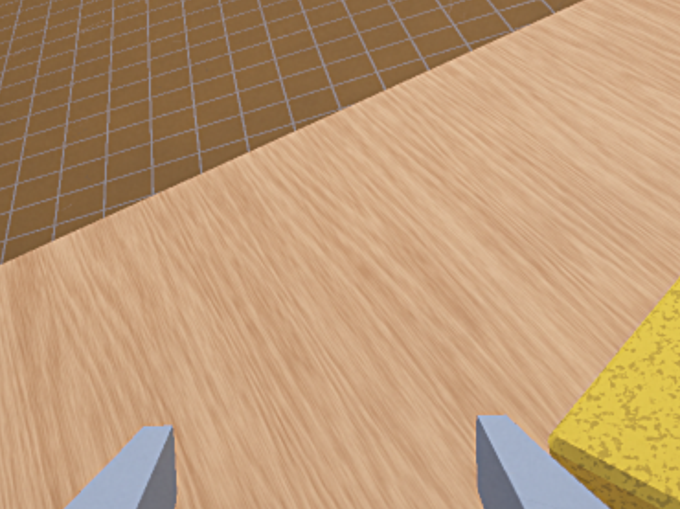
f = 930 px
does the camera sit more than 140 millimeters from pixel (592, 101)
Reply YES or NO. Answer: YES
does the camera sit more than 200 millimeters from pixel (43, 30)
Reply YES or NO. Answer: YES
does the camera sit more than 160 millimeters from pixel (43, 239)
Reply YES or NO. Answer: YES
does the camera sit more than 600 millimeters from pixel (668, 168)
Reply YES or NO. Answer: NO
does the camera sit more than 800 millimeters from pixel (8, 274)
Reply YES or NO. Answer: NO
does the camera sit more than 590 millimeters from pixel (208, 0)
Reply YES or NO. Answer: NO
